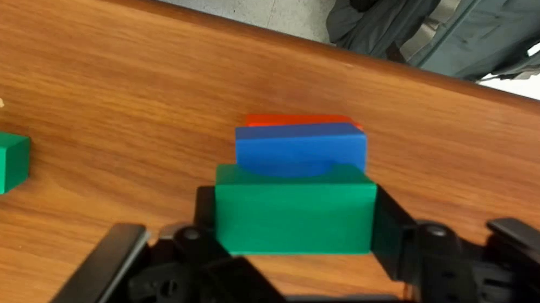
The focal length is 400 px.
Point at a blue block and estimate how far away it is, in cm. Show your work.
Pixel: (301, 145)
Edge pixels: (235, 151), (366, 148)
Size in pixels = √((366 - 235)² + (151 - 148)²) = 131 px
Real size ≈ 5.7 cm
Distance = focal length · real size / size in pixels = 400 · 5.7 / 131 = 17.4 cm
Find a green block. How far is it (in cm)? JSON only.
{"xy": [296, 214], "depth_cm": 15.5}
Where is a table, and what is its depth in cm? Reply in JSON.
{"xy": [94, 75], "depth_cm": 24.3}
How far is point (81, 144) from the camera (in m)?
0.252
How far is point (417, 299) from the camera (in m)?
0.089
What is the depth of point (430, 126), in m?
0.255
